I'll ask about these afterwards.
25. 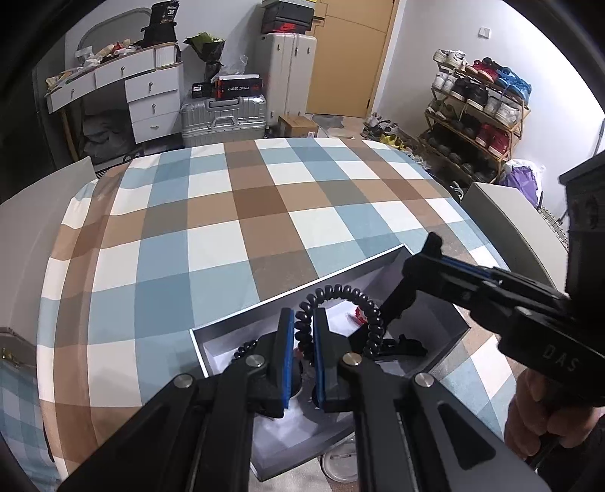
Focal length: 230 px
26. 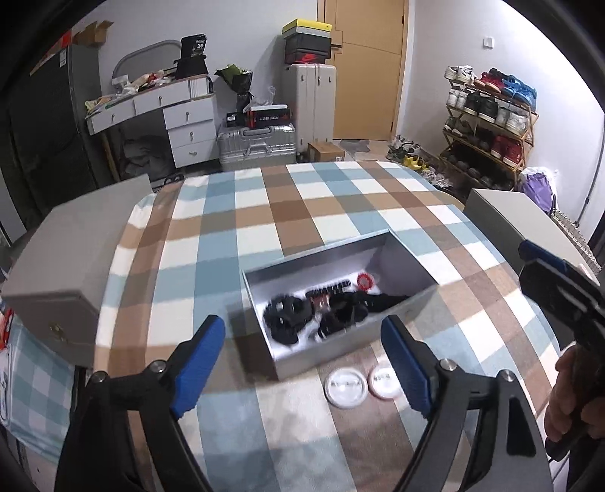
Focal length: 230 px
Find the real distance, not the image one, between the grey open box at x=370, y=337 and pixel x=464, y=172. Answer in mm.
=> 1585mm
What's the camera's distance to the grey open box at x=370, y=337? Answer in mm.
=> 217mm
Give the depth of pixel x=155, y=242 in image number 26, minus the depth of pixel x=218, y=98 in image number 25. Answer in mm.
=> -599mm
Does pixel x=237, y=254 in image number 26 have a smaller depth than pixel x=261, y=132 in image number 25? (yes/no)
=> yes
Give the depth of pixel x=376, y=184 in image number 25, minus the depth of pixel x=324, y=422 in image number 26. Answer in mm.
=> 194mm
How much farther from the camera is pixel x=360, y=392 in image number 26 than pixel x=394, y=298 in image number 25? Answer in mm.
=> 64mm
